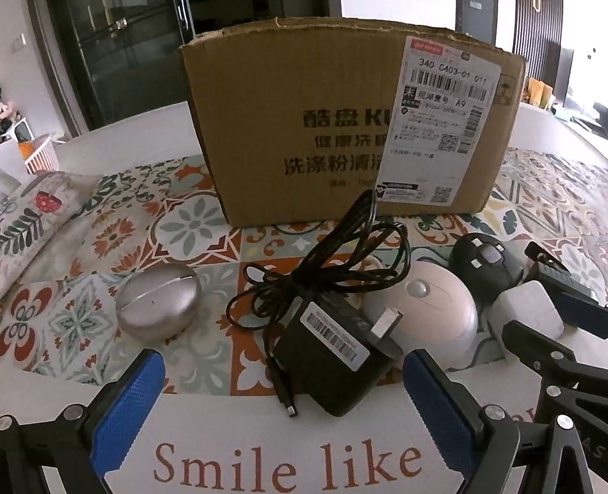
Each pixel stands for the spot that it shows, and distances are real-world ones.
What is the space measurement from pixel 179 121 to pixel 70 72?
4.824ft

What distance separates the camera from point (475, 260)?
173 mm

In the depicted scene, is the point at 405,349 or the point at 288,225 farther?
the point at 288,225

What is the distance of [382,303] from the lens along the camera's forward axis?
152 mm

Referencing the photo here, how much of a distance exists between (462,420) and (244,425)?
116mm

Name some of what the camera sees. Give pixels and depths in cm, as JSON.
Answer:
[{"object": "black power adapter", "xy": [333, 363], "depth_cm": 12.4}, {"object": "cardboard box", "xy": [333, 127], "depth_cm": 17.5}, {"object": "silver oval case", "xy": [156, 303], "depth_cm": 16.2}]

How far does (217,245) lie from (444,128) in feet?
0.640

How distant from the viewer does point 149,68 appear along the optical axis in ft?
3.934

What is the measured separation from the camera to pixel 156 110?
54.0 cm

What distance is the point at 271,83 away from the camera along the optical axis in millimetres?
151

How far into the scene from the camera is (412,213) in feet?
0.775

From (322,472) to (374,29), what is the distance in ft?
0.781

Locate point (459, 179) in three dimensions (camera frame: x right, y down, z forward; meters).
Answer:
(0.126, -0.056, 0.208)

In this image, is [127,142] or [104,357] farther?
[127,142]

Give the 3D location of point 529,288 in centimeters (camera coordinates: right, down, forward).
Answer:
(15.0, 2.4, 14.9)

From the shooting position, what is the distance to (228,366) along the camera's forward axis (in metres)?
0.159

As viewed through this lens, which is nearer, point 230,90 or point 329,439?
point 329,439

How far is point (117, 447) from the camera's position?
57 mm
